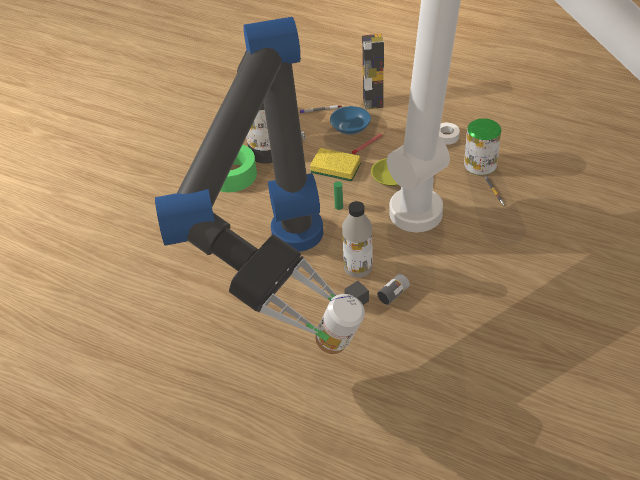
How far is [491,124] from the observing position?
1840 mm

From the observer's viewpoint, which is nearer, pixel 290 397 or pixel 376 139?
pixel 290 397

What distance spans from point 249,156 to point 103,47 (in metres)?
0.71

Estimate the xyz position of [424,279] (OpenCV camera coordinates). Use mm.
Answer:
(210, 79, 1684)

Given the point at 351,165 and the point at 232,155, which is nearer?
the point at 232,155

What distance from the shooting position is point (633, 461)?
1.38 metres

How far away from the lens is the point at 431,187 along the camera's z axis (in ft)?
5.68

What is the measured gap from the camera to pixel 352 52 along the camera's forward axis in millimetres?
2258

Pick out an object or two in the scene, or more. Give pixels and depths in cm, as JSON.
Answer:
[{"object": "jar", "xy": [340, 323], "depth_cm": 132.4}, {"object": "box", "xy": [373, 71], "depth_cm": 200.1}]

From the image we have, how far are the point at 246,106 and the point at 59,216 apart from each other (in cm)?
62.6

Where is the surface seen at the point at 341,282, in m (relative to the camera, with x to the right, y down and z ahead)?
(0.043, 0.086, 1.689)

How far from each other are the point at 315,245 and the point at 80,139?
0.70 metres

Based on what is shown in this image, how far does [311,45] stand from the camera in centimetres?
229.2

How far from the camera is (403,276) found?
5.408 feet

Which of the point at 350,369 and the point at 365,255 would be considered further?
the point at 365,255

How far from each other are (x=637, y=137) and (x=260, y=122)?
34.58 inches

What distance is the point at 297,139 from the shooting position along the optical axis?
162.7 centimetres

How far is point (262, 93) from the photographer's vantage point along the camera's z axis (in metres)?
1.50
